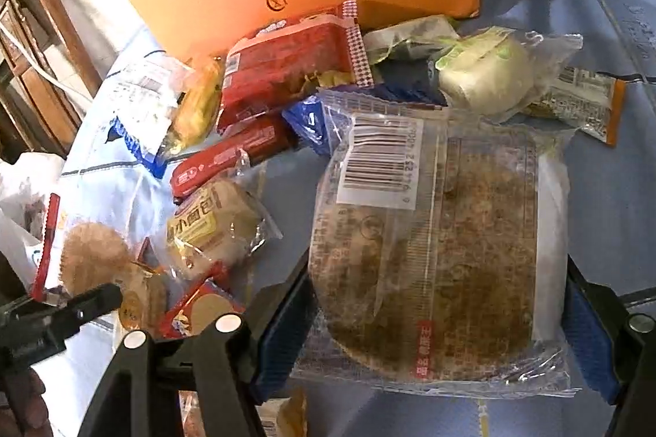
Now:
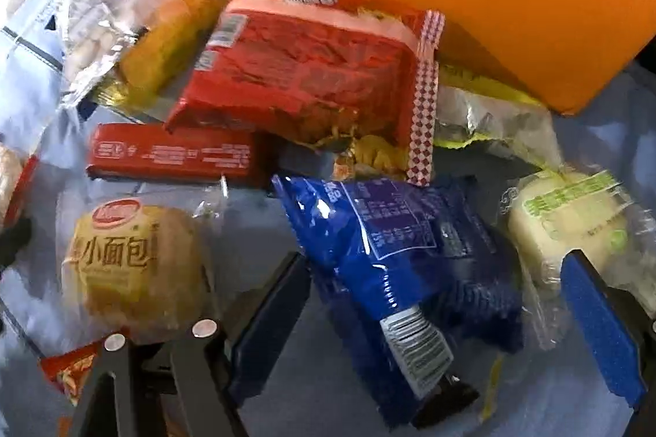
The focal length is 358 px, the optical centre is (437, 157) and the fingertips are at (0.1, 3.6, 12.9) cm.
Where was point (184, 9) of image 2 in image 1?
[201, 74]
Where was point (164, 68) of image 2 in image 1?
[203, 116]
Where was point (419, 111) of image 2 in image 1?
[354, 51]
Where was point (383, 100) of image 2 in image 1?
[328, 55]
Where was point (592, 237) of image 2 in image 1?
[485, 59]
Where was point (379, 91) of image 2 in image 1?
[324, 52]
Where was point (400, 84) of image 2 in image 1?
[336, 44]
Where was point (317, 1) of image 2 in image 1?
[275, 28]
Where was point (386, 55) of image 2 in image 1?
[322, 33]
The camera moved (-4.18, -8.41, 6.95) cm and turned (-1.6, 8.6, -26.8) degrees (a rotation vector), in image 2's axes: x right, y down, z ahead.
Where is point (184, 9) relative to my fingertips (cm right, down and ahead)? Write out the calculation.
In image 1: (201, 74)
Lens distortion: too large to triangulate
Depth by eye ≈ 14.3 cm
Right of the camera ≈ -13.5 cm
Down from the camera ≈ -7.9 cm
From the fingertips = (right, down, depth) - fingertips = (-13.5, -7.9, 14.3) - (0.1, 3.6, 12.9) = (-13.6, -11.5, 1.4) cm
Between the fingers? no
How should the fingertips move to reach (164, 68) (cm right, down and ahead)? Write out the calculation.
In image 1: (203, 116)
Lens distortion: too large to triangulate
Depth by eye ≈ 14.5 cm
Right of the camera ≈ -14.5 cm
Down from the camera ≈ -4.7 cm
From the fingertips = (right, down, depth) - fingertips = (-14.5, -4.7, 14.5) - (0.1, 3.6, 12.9) = (-14.6, -8.3, 1.6) cm
Between the fingers? no
